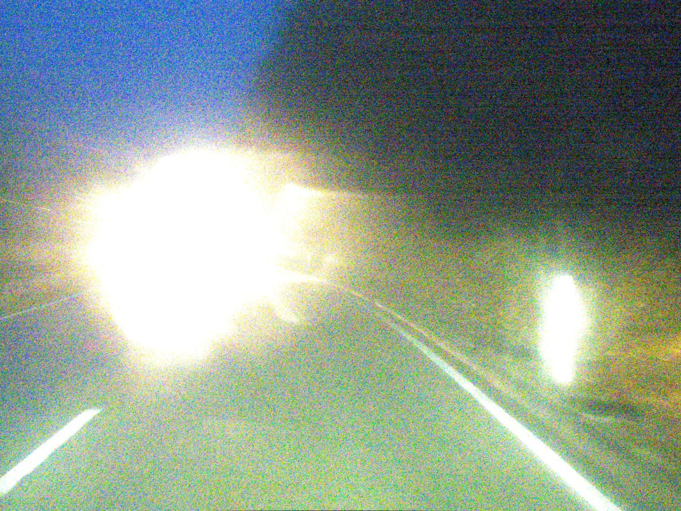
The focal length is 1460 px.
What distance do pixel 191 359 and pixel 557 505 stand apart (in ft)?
32.8

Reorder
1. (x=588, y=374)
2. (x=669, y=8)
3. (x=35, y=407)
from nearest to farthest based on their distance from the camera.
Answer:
(x=35, y=407), (x=588, y=374), (x=669, y=8)

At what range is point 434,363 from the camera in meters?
17.1

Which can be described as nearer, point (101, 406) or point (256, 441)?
point (256, 441)

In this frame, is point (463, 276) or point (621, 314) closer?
point (621, 314)

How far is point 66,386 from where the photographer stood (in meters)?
14.0

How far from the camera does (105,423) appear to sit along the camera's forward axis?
38.3ft

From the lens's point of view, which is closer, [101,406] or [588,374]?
[101,406]

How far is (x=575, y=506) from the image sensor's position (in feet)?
27.7

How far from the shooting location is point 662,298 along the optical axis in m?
19.3

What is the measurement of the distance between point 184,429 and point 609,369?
18.7 ft

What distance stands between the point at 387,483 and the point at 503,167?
93.0ft

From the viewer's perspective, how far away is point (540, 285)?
87.4 ft

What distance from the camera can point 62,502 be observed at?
815cm

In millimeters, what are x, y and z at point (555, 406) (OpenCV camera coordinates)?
(1895, 1318, 12878)

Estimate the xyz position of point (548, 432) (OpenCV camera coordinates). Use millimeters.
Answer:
(1573, 1332, 11062)

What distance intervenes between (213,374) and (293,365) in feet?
3.60

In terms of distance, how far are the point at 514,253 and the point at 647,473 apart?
2615 centimetres

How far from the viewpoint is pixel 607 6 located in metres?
27.7

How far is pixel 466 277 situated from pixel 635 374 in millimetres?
21599

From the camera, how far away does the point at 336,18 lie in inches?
1831

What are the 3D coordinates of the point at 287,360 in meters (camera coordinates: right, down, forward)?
(-0.63, 1.24, 17.38)

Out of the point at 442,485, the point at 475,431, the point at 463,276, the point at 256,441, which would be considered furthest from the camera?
the point at 463,276
